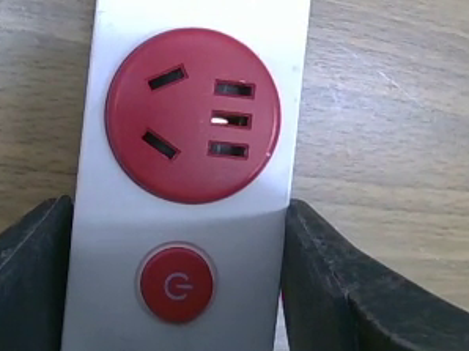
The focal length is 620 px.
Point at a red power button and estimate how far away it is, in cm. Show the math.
Pixel: (175, 284)
Edge pixels: (176, 246), (176, 323)
Span in the image = 323 - 246 = 77 px
Physical span ≈ 1.6 cm
Depth = focal length · physical span / span in the image = 620 · 1.6 / 77 = 12.9 cm
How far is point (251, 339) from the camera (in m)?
0.132
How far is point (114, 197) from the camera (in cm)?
12.6
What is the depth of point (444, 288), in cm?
19.9
